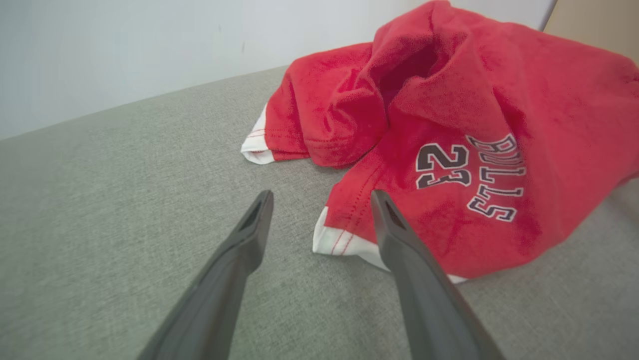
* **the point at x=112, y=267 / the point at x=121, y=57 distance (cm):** 42
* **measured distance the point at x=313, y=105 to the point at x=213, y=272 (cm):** 13
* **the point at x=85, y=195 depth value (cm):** 17
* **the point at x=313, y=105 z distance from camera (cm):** 17
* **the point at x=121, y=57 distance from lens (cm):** 38
